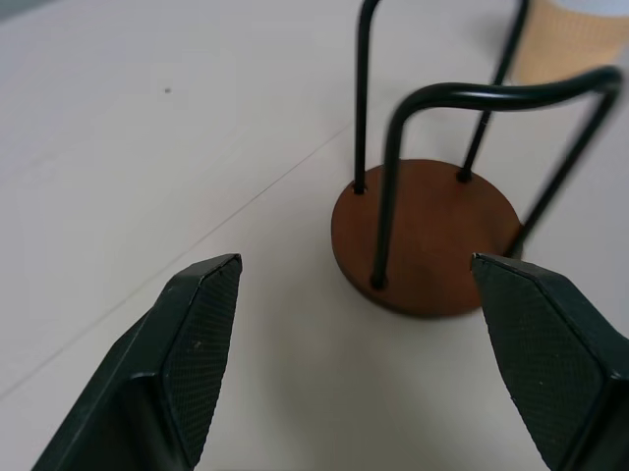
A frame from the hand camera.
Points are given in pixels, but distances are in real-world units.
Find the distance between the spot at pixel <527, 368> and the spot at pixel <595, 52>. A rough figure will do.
approx. 0.27 m

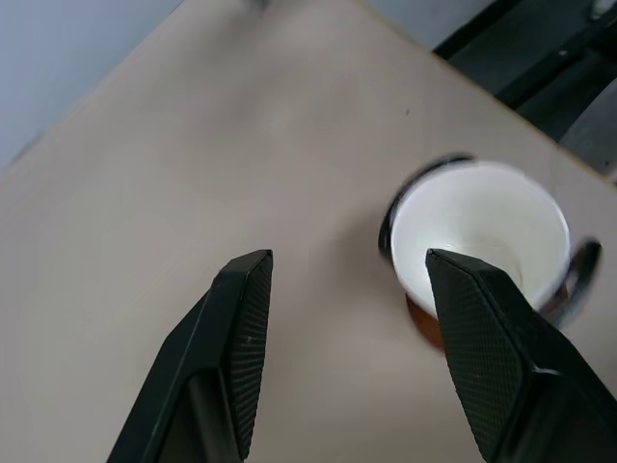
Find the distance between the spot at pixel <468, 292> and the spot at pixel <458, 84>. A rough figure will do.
approx. 0.32 m

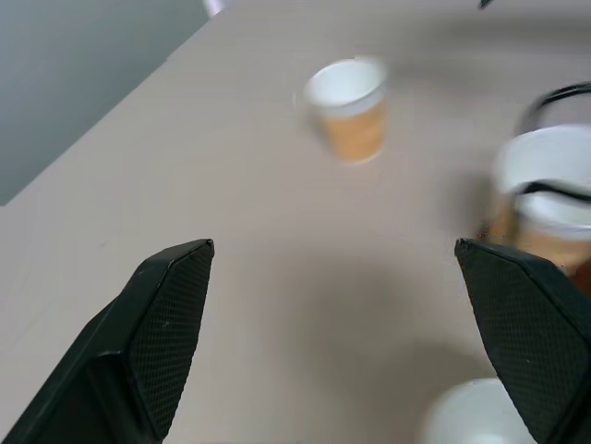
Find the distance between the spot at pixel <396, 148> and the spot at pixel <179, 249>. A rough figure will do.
approx. 0.34 m

